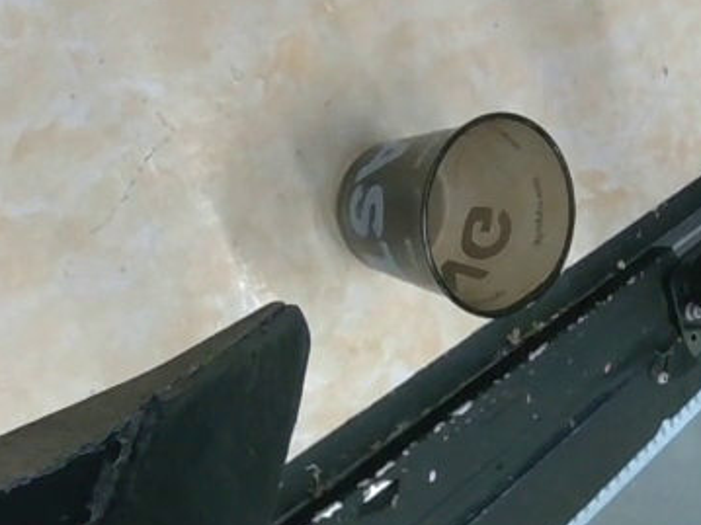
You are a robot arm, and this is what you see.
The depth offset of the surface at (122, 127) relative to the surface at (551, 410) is -5.8 inches.
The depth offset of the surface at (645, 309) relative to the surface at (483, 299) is 7.2 inches.
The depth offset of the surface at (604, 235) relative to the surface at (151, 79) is 6.3 inches.
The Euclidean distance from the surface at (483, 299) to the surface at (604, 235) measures 7.5 inches.
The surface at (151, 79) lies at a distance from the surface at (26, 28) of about 1.9 inches.
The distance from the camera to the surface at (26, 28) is 13.6 inches.
